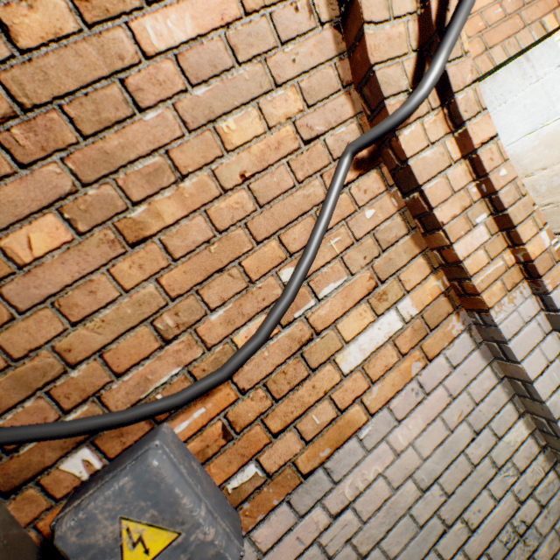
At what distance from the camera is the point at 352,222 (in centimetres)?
100

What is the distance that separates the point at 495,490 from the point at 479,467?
0.42 ft

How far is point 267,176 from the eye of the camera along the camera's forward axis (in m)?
0.89

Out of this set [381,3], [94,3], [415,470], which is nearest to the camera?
[94,3]

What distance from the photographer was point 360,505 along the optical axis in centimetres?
99

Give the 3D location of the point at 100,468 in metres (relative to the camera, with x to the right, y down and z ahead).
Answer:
(-0.51, 0.53, 0.79)

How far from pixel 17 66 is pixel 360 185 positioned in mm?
965

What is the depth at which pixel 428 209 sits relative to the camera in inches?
39.0

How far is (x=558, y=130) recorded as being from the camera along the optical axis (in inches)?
87.7

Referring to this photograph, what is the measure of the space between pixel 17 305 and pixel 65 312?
0.10 m

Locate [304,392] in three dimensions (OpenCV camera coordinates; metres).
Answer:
(0.09, 0.38, 0.96)

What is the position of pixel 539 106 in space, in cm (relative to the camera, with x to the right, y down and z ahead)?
(207, -139, 223)

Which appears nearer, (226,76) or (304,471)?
(226,76)

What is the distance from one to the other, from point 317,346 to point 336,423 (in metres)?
0.29

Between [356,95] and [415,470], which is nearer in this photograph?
[356,95]

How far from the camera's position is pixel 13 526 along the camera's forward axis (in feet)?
2.35

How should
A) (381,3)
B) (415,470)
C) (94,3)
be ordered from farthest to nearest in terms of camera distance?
(415,470) → (381,3) → (94,3)

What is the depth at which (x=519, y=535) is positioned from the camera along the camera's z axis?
115 cm

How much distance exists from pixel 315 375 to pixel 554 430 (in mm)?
1026

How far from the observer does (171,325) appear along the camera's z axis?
836 millimetres

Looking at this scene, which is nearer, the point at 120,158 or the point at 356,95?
the point at 120,158

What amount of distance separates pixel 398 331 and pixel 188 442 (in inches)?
32.0

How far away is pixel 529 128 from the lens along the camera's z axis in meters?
2.36
